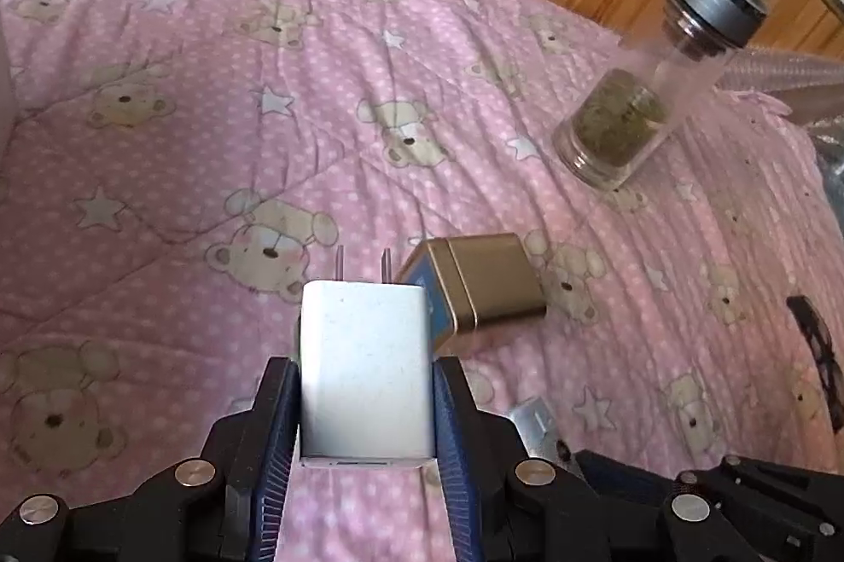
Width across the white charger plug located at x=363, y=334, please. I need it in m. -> 0.029
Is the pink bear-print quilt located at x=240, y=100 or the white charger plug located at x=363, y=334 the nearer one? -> white charger plug
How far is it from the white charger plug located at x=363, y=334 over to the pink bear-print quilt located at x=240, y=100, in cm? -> 22.4
